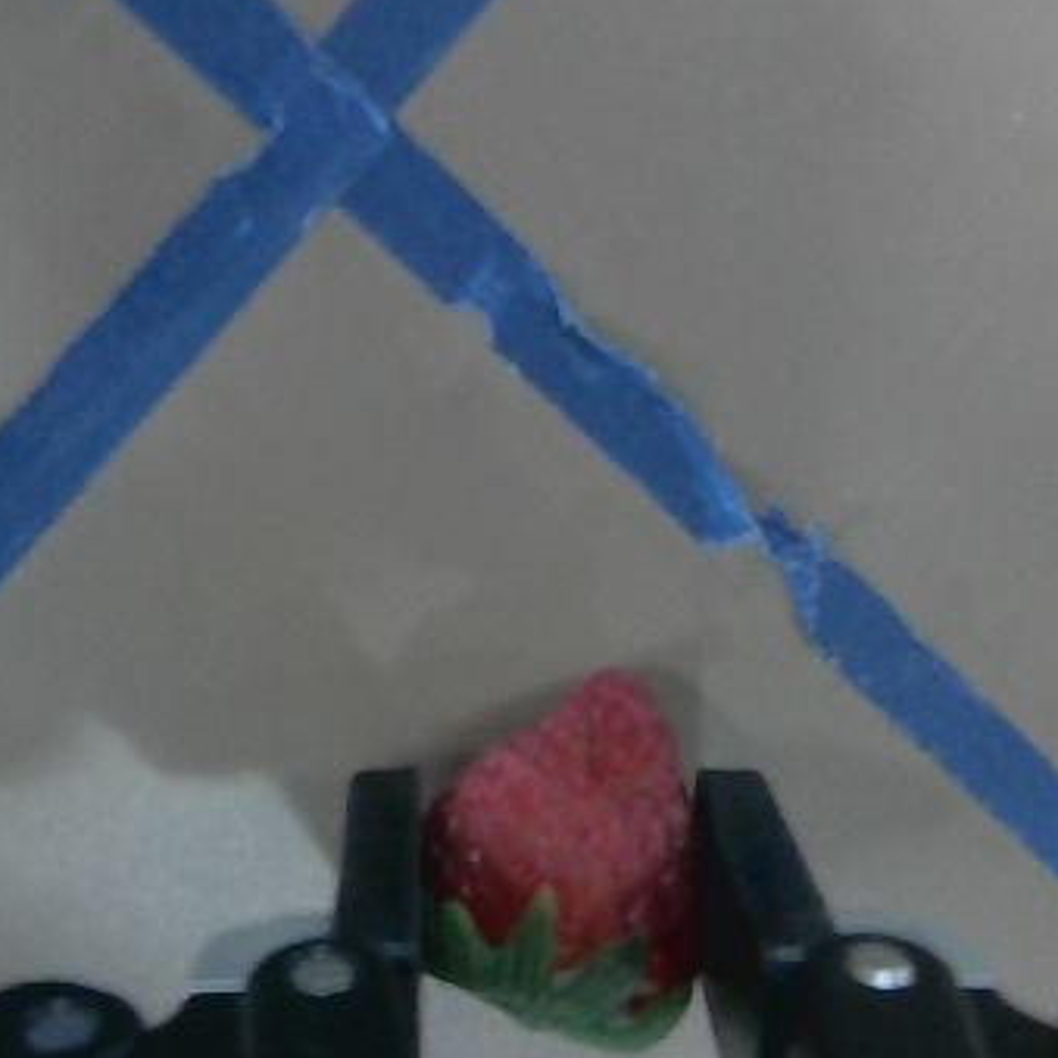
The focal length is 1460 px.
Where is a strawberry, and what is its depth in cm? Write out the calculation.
Position in the image: (563, 919)
Endpoints: (560, 706), (560, 1031)
Apparent size = 1031 - 706 = 325 px
True size ≈ 3.3 cm
Distance = focal length × true size / apparent size = 1460 × 3.3 / 325 = 14.8 cm
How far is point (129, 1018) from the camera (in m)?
0.109
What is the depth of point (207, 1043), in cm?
10.5
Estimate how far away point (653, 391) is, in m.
0.155
